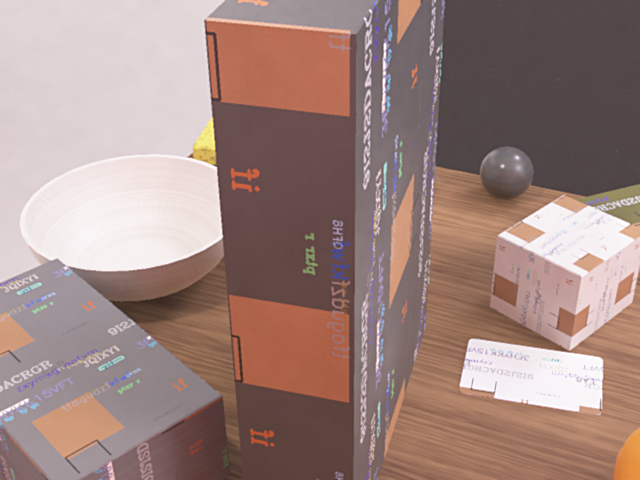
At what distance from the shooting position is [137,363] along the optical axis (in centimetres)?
53.3

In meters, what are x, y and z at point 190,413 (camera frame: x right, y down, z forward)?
(-0.067, 0.090, 0.500)

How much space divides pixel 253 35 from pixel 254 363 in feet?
0.52

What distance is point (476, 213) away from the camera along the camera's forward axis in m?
0.77

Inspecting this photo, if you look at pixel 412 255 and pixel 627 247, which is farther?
pixel 627 247

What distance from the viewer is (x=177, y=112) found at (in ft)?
9.46

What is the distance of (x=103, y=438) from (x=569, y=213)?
349mm

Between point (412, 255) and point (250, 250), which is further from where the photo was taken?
point (412, 255)

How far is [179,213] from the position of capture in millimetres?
750

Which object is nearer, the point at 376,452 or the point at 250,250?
the point at 250,250

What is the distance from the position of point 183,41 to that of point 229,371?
2.87 m

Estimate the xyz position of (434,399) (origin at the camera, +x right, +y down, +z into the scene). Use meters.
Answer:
(0.071, 0.098, 0.595)

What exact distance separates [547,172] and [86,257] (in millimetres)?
654

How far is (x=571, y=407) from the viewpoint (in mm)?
586

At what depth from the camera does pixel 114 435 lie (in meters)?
0.49

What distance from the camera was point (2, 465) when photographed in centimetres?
52.9

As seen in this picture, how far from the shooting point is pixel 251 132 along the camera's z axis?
373 millimetres

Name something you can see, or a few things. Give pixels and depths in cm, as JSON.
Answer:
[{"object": "box", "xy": [565, 270], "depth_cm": 60.5}, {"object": "card", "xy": [533, 376], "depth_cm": 61.0}]
